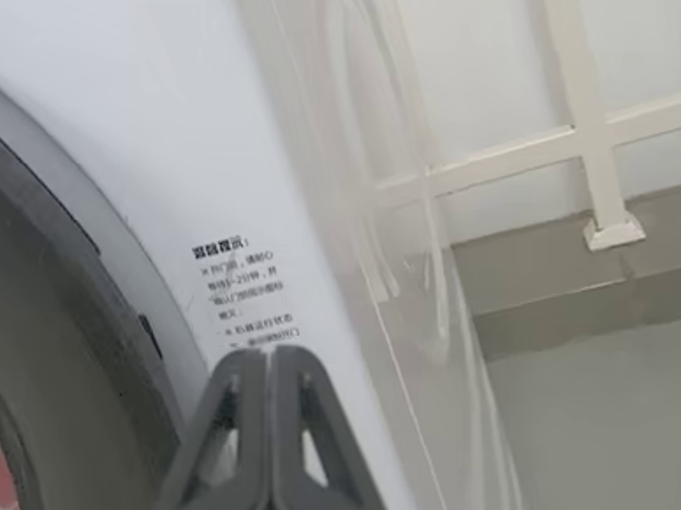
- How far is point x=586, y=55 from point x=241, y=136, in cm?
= 102.3
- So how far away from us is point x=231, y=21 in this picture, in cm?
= 29.3
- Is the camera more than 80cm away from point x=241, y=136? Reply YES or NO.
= NO
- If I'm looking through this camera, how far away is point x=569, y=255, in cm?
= 131.1
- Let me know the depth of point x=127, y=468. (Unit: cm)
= 30.8
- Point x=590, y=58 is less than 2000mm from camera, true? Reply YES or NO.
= YES
